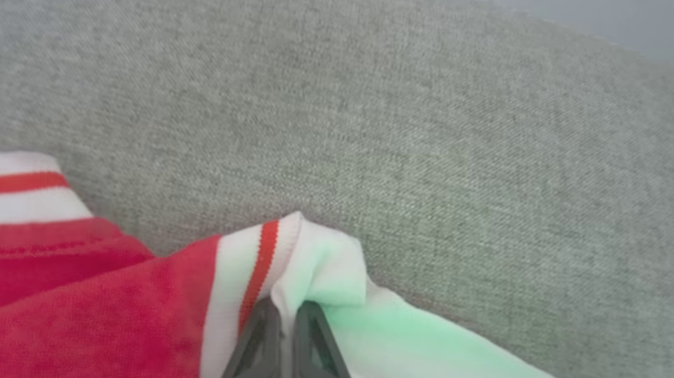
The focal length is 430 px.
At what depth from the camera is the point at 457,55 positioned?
0.495ft

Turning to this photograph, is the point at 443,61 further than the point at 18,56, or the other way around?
the point at 443,61

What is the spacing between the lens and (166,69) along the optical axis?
0.412 ft

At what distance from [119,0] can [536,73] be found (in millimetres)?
131

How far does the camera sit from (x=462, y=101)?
142 mm

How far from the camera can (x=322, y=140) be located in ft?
0.416

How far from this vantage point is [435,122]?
0.136m

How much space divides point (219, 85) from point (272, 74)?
16 mm

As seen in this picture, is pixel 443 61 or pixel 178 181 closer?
pixel 178 181

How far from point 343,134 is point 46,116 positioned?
8.0 cm

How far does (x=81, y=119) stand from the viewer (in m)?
0.113

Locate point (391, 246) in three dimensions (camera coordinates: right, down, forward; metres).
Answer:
(0.014, 0.015, 0.116)

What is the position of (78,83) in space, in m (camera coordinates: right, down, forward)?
(-0.070, -0.029, 0.117)

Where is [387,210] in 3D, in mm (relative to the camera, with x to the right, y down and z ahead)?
(14, 6, 121)

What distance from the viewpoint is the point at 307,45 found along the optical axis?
14.0 cm

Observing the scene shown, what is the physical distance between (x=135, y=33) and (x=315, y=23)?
0.176ft

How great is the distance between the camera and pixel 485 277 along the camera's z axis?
11.3 centimetres

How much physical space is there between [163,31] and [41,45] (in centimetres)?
3.4

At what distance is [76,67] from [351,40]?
0.081m

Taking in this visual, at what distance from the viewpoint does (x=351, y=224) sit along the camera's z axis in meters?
0.118

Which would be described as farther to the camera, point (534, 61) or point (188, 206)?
point (534, 61)
